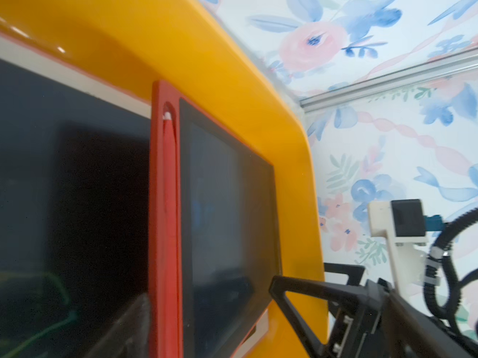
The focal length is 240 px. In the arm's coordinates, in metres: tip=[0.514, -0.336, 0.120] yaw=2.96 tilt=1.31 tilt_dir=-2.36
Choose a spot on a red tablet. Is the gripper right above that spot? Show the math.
Red tablet: pixel (214, 248)
Where the gripper would land: (174, 302)
Gap right in the picture: about 0.040 m
Gap up in the picture: about 0.029 m
Picture right, in the arm's axes = (cos(yaw), sin(yaw)) = (cos(2.96), sin(2.96)) = (-0.984, 0.181)
Picture up, in the arm's axes = (-sin(yaw), cos(yaw)) = (-0.181, -0.984)
Move = gap right * picture right + gap up * picture up = 0.040 * (-0.984, 0.181) + 0.029 * (-0.181, -0.984) = (-0.045, -0.021) m
Goal = tip + move = (0.514, -0.336) + (-0.045, -0.021) = (0.469, -0.357) m
Length of the move = sqrt((-0.045)^2 + (-0.021)^2) = 0.050 m
Lined up (within 0.02 m)? 0.050 >= 0.02, so no
